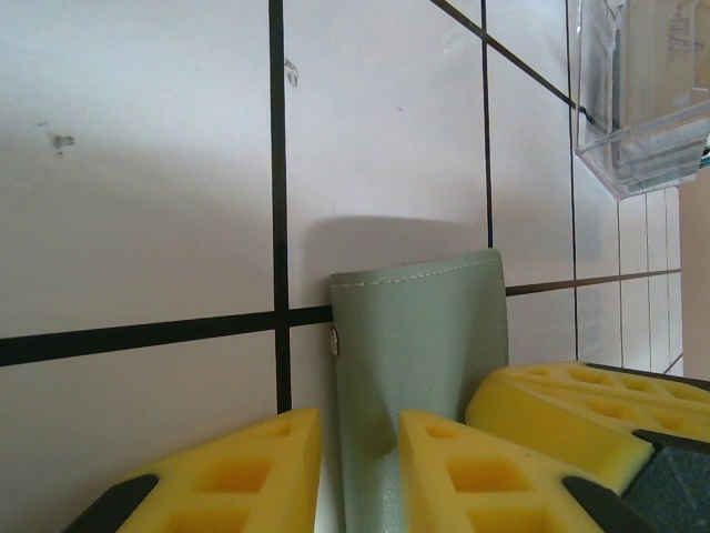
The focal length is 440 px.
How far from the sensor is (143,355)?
76 millimetres

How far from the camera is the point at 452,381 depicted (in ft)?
0.365

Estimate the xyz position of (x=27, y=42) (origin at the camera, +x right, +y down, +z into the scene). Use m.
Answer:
(-0.048, -0.034, 0.065)

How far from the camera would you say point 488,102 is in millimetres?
171

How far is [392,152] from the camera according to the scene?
127 millimetres

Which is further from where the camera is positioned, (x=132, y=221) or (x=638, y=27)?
(x=638, y=27)

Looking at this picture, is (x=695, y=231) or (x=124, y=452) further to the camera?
(x=695, y=231)

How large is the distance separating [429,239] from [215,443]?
0.295 ft

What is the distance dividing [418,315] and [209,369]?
47mm

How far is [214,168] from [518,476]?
0.076 metres

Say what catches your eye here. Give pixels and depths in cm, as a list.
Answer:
- cards (643, 100): 23.8 cm
- leather (422, 322): 10.2 cm

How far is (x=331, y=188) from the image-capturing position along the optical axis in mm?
109

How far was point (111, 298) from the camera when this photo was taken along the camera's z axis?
7.2 centimetres

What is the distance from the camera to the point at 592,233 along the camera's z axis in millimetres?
267

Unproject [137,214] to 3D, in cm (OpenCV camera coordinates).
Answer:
(-3.7, -0.9, 7.5)

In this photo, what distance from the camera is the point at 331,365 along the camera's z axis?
0.354 ft

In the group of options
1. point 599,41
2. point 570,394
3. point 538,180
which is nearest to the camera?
point 570,394

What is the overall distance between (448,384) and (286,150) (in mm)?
69
